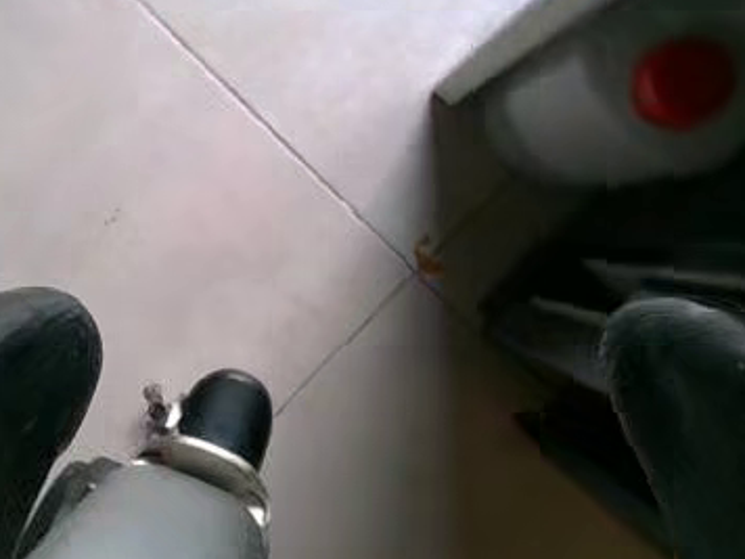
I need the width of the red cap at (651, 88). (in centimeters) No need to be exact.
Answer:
4
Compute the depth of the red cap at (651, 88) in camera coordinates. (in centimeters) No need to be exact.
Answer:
40
